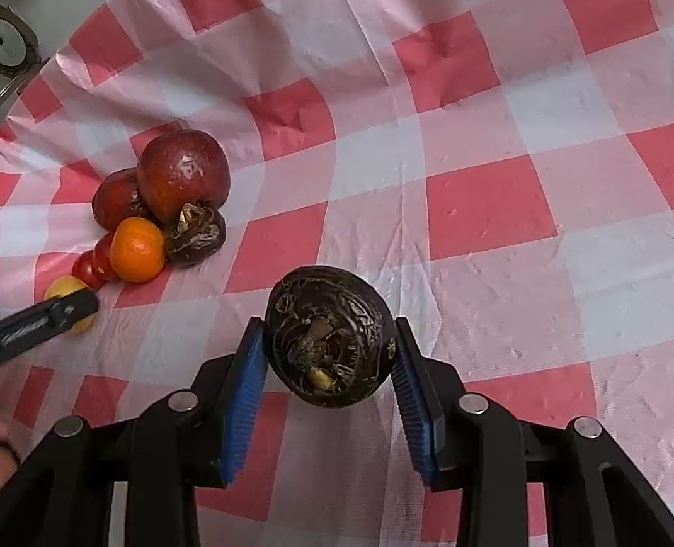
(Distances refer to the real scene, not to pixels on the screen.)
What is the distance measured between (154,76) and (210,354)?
202mm

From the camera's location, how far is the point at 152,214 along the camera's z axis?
10.47 inches

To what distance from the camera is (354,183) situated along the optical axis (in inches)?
8.62

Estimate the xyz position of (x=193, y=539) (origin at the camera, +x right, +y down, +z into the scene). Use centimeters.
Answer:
(-2.2, 4.4, 4.9)

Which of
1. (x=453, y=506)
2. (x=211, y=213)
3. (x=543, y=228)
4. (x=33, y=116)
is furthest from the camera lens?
(x=33, y=116)

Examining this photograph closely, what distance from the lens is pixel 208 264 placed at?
0.768 feet

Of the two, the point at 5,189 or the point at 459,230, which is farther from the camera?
the point at 5,189

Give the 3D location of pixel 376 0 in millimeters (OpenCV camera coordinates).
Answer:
(24, -152, 177)

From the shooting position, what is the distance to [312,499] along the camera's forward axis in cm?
12.3

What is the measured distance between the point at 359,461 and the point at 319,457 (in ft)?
0.05

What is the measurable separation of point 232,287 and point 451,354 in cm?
12.7

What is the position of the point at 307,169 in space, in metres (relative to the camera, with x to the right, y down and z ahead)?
(-0.020, -0.068, 0.248)

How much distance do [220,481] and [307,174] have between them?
0.21 m

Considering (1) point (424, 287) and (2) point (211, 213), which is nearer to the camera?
(1) point (424, 287)

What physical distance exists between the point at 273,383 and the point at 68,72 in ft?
0.95

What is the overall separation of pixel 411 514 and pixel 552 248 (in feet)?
0.37

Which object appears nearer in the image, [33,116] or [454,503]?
[454,503]

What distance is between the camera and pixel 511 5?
0.17 metres

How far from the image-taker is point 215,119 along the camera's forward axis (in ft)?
0.86

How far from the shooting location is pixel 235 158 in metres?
0.28

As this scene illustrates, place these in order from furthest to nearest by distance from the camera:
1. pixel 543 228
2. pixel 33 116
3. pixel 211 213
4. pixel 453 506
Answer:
pixel 33 116 > pixel 211 213 > pixel 543 228 > pixel 453 506

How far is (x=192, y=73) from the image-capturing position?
229mm

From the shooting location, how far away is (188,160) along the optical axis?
23.3 cm
